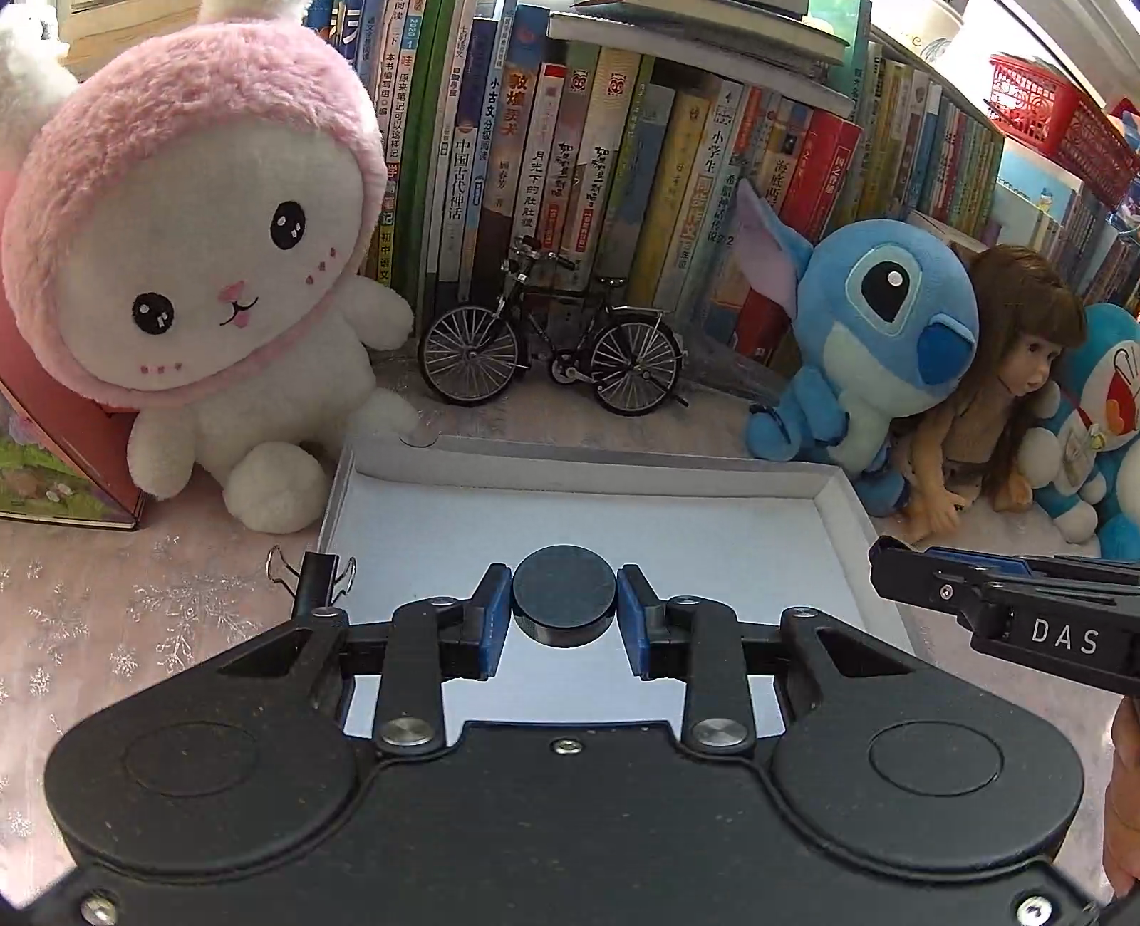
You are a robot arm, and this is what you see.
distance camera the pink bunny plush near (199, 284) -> 14 centimeters
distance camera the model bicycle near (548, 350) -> 35 centimeters
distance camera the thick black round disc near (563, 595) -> 13 centimeters
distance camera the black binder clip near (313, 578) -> 20 centimeters
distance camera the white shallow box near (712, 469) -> 30 centimeters
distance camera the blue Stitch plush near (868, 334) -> 26 centimeters
